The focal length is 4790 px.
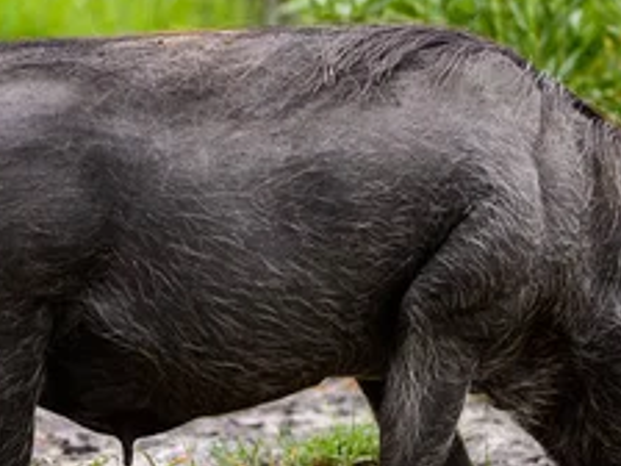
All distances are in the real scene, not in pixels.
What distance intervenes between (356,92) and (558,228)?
0.53m

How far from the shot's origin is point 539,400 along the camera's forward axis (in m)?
10.8

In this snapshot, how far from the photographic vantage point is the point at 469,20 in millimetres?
13344

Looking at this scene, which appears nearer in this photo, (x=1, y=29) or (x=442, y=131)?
(x=442, y=131)

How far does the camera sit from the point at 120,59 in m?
9.85

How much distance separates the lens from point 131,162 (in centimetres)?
959

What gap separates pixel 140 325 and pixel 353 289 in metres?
0.50

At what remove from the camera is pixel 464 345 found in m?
9.99

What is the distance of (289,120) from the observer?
9902mm

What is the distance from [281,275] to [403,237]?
27cm

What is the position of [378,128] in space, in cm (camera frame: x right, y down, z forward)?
(14, -22, 993)

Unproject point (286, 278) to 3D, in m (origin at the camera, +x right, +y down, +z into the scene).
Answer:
(-0.05, 0.09, 9.84)

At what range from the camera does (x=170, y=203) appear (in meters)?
9.64

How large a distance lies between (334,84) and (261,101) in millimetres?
182

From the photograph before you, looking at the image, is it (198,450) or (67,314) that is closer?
(67,314)

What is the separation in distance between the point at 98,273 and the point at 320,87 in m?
0.72

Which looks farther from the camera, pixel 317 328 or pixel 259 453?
pixel 259 453

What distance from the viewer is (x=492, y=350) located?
10209mm

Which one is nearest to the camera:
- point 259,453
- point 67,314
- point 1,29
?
point 67,314

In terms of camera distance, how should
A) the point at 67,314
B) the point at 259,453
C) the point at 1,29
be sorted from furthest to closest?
1. the point at 1,29
2. the point at 259,453
3. the point at 67,314

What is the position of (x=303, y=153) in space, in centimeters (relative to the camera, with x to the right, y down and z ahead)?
(-1, -16, 984)

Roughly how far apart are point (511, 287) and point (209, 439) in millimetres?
2948

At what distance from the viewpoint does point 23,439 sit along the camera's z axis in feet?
31.4
